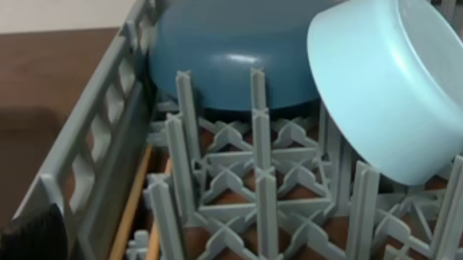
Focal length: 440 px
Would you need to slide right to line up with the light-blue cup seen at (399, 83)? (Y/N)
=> Y
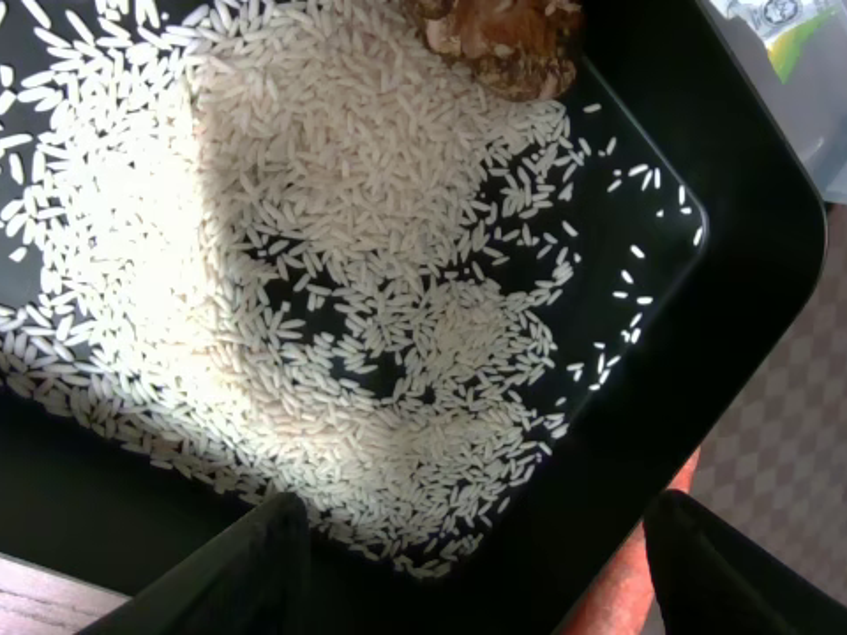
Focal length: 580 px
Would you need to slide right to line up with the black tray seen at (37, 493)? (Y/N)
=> N
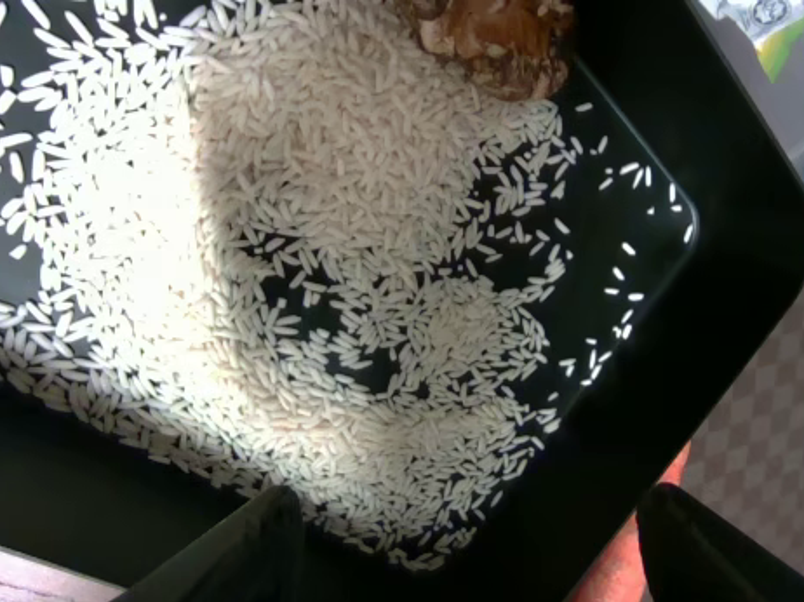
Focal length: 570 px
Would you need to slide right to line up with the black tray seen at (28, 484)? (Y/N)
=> N
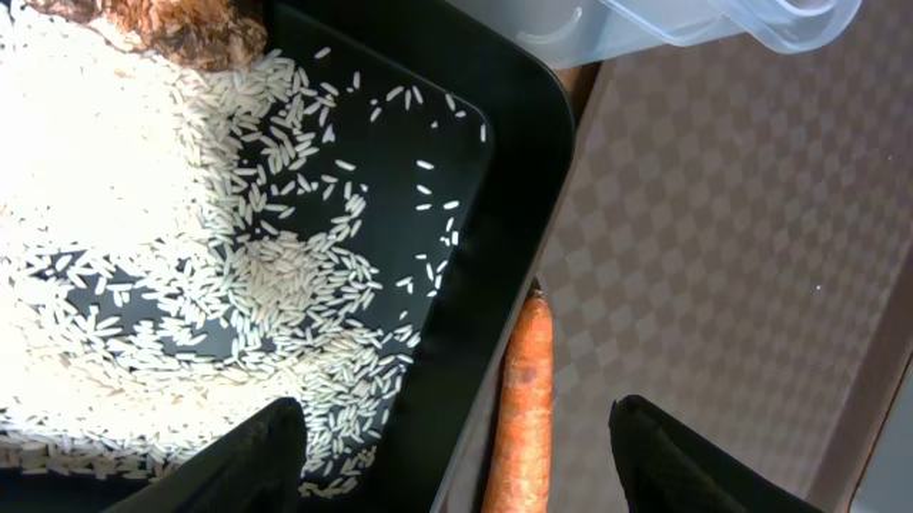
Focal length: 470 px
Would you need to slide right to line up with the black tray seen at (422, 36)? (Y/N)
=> N
